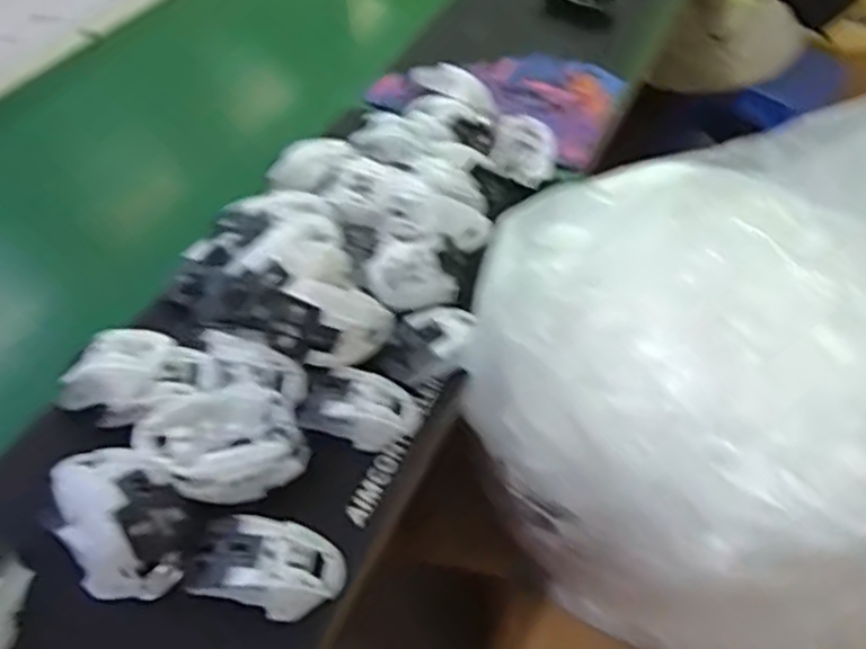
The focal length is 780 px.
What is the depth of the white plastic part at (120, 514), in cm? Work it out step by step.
Edge pixels: (120, 447), (120, 600)
True size ≈ 11.3 cm
Apparent size = 600 - 447 = 153 px
Depth = focal length · true size / apparent size = 780 · 11.3 / 153 = 57.6 cm
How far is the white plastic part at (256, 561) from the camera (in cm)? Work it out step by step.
Edge pixels: (198, 542), (342, 589)
True size ≈ 11.1 cm
Apparent size = √((342 - 198)² + (589 - 542)²) = 151 px
Depth = focal length · true size / apparent size = 780 · 11.1 / 151 = 57.3 cm
